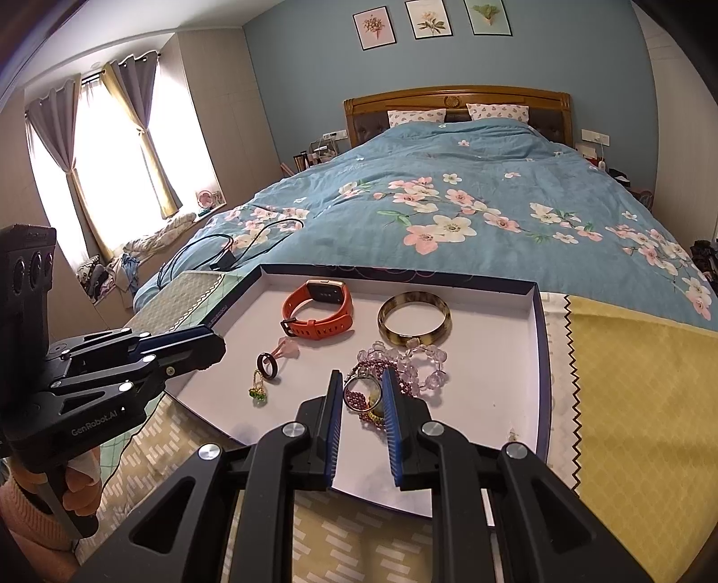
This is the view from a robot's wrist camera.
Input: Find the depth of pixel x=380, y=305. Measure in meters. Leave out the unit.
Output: 0.257
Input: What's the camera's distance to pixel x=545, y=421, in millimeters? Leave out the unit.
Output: 118
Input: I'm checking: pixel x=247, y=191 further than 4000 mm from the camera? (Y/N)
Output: N
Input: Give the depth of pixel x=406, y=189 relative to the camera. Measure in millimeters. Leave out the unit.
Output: 638
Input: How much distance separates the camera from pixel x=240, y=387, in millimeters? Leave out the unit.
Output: 215
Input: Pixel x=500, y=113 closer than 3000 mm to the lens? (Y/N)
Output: Y
